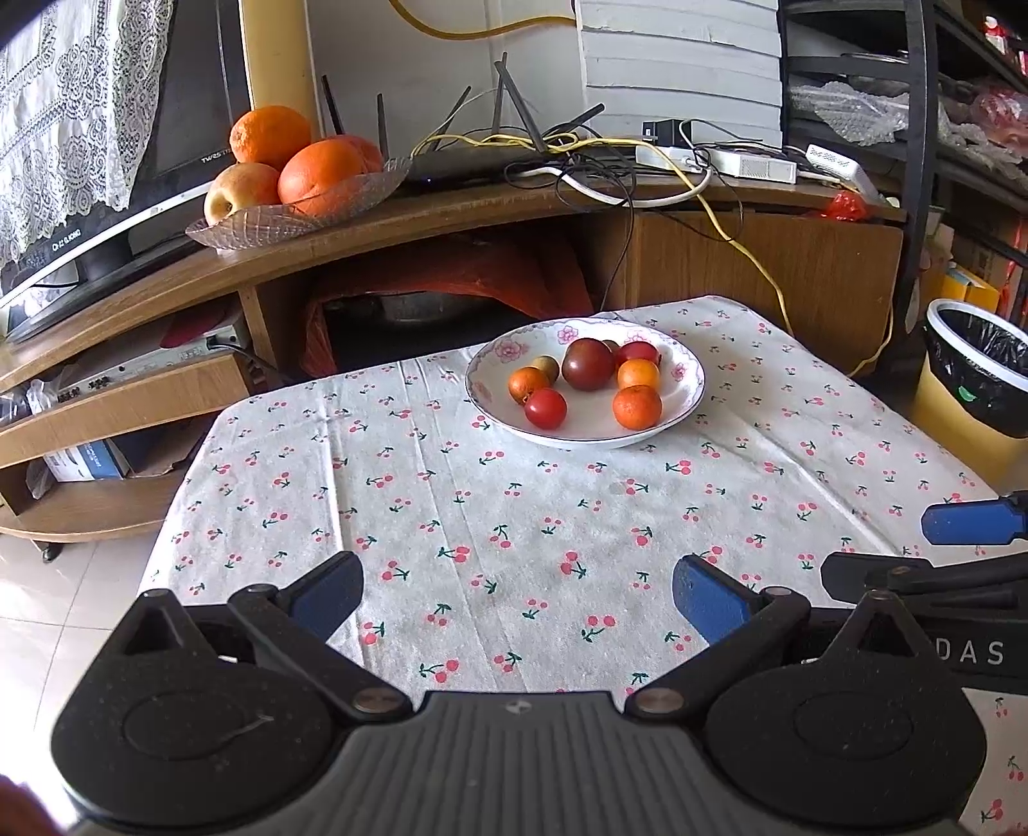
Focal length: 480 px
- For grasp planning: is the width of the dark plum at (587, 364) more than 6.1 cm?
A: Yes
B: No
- B
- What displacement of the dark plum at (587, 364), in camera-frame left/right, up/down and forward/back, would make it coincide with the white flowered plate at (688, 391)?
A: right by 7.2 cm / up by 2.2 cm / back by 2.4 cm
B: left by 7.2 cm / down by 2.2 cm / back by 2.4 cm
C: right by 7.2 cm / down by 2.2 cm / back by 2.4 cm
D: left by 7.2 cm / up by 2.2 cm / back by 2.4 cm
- C
